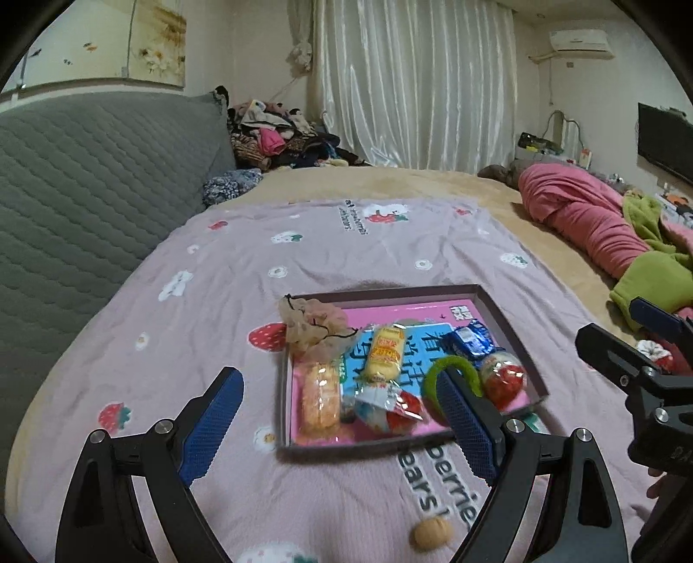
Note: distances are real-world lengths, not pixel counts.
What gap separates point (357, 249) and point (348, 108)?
2111mm

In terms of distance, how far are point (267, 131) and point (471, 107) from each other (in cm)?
209.0

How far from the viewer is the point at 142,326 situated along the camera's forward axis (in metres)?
0.36

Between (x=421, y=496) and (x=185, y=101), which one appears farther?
(x=185, y=101)

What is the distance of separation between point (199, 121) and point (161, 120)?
331 millimetres

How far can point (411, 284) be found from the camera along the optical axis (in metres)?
0.45

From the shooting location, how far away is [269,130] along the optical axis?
1.45 m

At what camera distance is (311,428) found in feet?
0.79

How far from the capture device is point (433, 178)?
1.22 m

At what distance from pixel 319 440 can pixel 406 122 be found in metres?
2.60

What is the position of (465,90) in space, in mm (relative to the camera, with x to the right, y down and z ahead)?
(1246, -2091, 1890)

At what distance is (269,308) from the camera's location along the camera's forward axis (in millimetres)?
412

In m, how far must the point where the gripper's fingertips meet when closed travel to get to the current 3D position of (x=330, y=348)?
0.18

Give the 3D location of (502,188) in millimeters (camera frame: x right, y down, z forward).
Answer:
(854, -578, 1162)

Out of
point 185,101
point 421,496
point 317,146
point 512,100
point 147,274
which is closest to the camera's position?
point 421,496

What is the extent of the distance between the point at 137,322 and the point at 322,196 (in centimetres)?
74.2

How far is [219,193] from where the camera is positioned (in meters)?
1.00

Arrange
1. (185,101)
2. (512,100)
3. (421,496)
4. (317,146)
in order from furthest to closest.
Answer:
(512,100) → (317,146) → (185,101) → (421,496)

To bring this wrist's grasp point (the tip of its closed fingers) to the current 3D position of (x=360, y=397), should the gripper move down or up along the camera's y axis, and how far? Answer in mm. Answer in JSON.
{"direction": "down", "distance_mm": 59}

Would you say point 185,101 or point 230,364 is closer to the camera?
point 230,364

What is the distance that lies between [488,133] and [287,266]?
9.668 ft

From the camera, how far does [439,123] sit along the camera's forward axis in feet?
6.92

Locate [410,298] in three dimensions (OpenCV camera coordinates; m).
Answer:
(0.106, 0.003, 0.411)

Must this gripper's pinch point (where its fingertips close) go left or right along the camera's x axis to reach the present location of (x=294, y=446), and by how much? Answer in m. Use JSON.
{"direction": "left", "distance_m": 0.043}

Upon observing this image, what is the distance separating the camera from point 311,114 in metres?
2.07

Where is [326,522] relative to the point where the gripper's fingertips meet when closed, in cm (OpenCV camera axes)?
(-1.4, 16.5, 4.3)

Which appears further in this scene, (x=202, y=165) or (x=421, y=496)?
(x=202, y=165)
